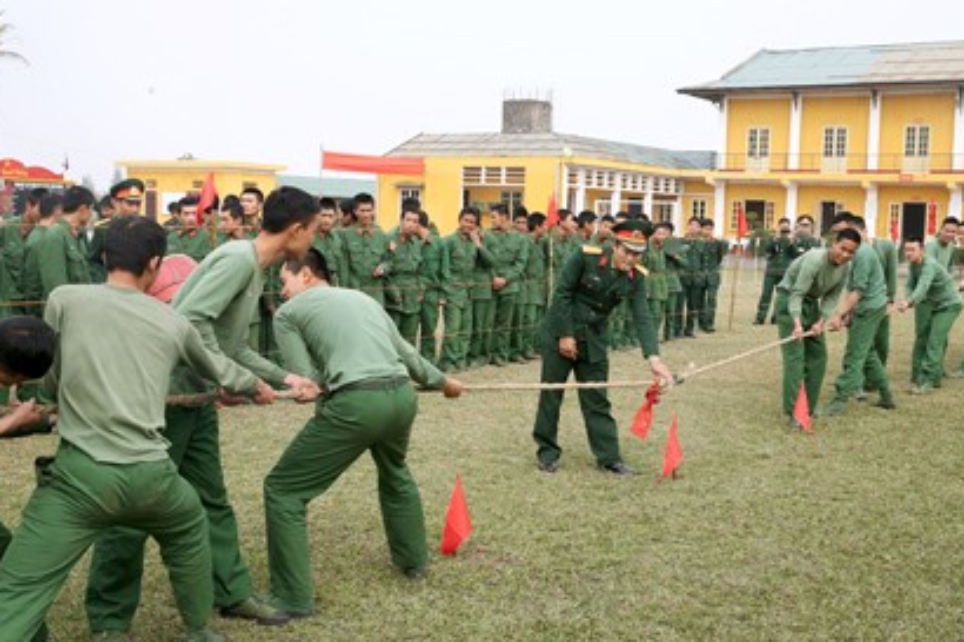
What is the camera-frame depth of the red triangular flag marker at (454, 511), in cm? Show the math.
Edge pixels: (459, 475), (444, 555)
Physical size across the line of sight ~ 40.3 cm
Size in pixels = sqrt((459 - 444)**2 + (555 - 475)**2) = 81 px
Focal length ~ 1150 px
Depth = focal length * physical size / size in pixels = 1150 * 40.3 / 81 = 572.2 cm
